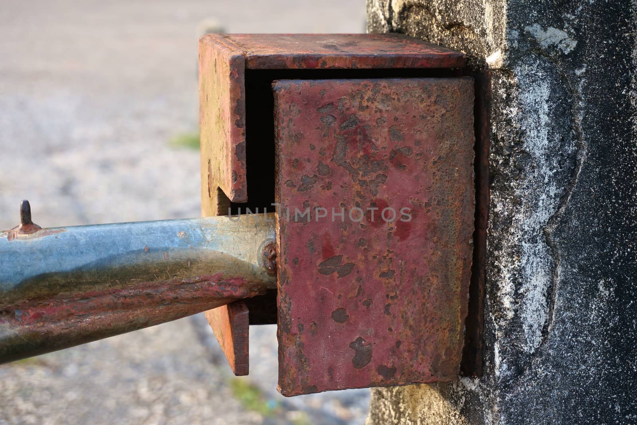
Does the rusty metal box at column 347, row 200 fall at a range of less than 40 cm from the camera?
no
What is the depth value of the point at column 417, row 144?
around 55 cm
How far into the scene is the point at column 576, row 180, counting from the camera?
around 55 cm
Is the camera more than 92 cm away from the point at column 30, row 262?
no
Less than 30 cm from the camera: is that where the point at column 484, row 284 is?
no
